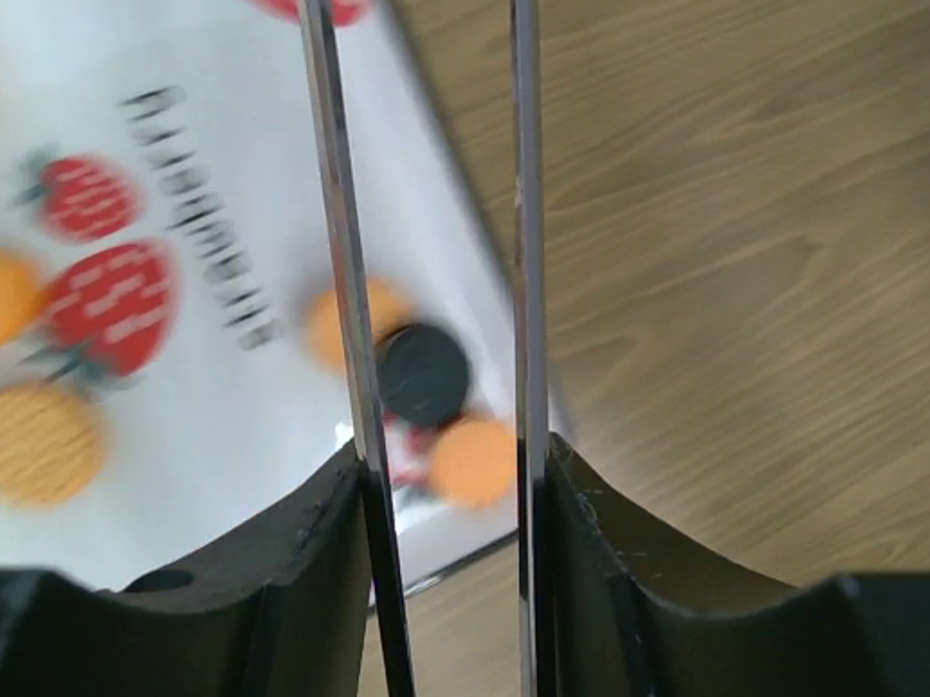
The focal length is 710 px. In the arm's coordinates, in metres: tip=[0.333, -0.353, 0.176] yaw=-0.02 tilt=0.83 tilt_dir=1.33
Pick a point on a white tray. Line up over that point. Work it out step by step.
White tray: at (87, 20)
Where the gripper would land: (382, 388)
Offset right in the image ≈ -0.107 m
Offset up in the image ≈ 0.140 m
Image right, in the arm's axes = (cos(yaw), sin(yaw)) = (cos(-0.02), sin(-0.02)) = (1.000, -0.020)
Image up, in the arm's axes = (-sin(yaw), cos(yaw)) = (0.020, 1.000)
Move = offset right · image right + offset up · image up = -0.107 · (1.000, -0.020) + 0.140 · (0.020, 1.000) = (-0.104, 0.142) m
New position = tip + move = (0.333, -0.353) + (-0.104, 0.142) = (0.229, -0.211) m
Length of the move = √((-0.104)² + 0.142²) = 0.176 m
Lined up already (within 0.02 m)? 0.176 ≥ 0.02, so no
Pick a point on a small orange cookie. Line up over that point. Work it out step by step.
Small orange cookie: at (35, 438)
Where the gripper would land: (382, 388)
Offset right in the image ≈ -0.131 m
Offset up in the image ≈ -0.017 m
Image right, in the arm's axes = (cos(yaw), sin(yaw)) = (cos(-0.02), sin(-0.02)) = (1.000, -0.020)
Image up, in the arm's axes = (-sin(yaw), cos(yaw)) = (0.020, 1.000)
Move = offset right · image right + offset up · image up = -0.131 · (1.000, -0.020) + (-0.017) · (0.020, 1.000) = (-0.131, -0.014) m
New position = tip + move = (0.333, -0.353) + (-0.131, -0.014) = (0.202, -0.367) m
Length of the move = √((-0.131)² + (-0.014)²) = 0.132 m
Lined up already (within 0.02 m)? 0.132 ≥ 0.02, so no
